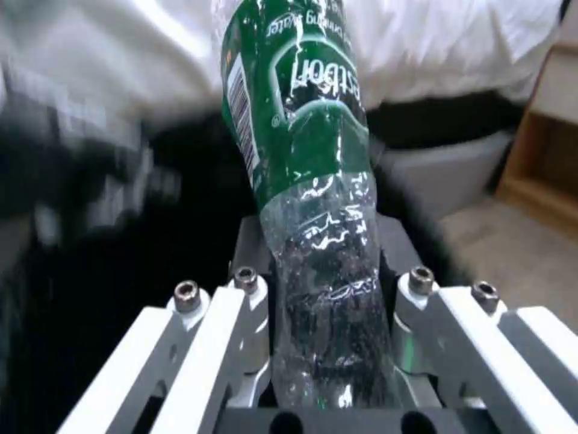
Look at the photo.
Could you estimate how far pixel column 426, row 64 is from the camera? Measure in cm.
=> About 70.4 cm from the camera.
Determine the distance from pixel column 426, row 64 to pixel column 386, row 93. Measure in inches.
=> About 4.9 in apart.
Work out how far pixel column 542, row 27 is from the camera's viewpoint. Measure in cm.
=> Around 78.3 cm.
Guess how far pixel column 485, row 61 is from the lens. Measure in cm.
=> It's 83.0 cm away.
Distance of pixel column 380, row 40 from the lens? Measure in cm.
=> Roughly 59.7 cm from the viewpoint.
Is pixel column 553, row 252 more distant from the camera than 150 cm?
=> No.
